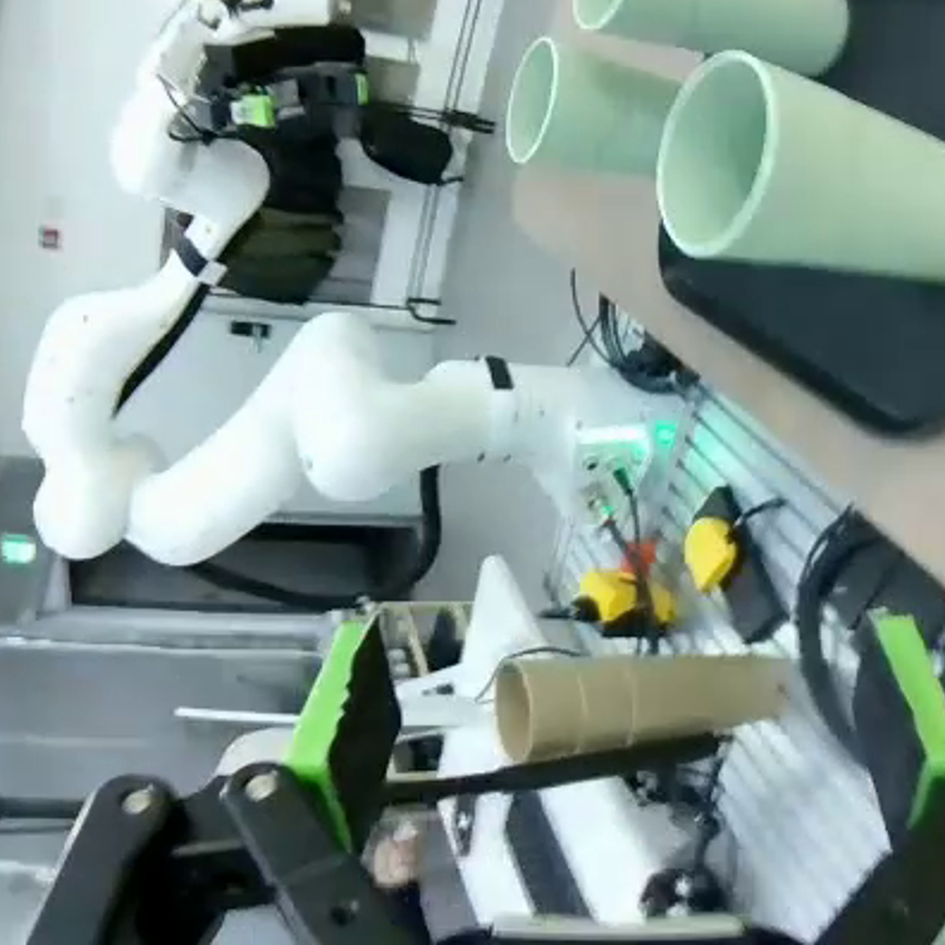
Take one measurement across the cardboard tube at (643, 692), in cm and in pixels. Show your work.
True size ~ 7.2 cm
Opposite edges: (641, 657), (646, 741)
Size in the image = sqrt((646 - 641)**2 + (741 - 657)**2) = 84 px
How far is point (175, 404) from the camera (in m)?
4.12
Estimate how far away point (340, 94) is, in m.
0.74
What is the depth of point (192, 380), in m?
4.12
